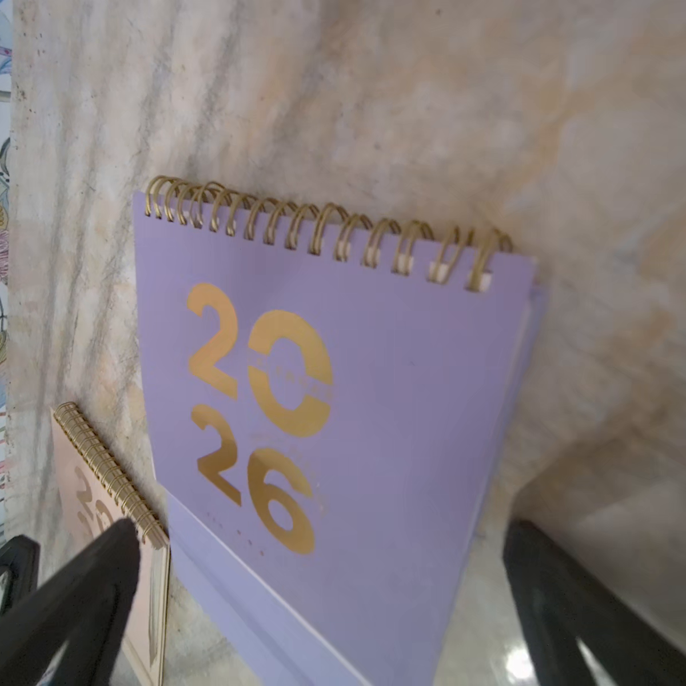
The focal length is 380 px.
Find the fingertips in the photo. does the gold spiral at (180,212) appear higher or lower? Higher.
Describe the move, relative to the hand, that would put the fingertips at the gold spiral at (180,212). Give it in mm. 52 millimetres to the left, 62 millimetres up, 74 millimetres forward.
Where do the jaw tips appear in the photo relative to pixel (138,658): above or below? Above.
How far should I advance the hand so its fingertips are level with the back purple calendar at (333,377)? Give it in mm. 27 millimetres.
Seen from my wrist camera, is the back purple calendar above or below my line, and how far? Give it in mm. 29 millimetres up.
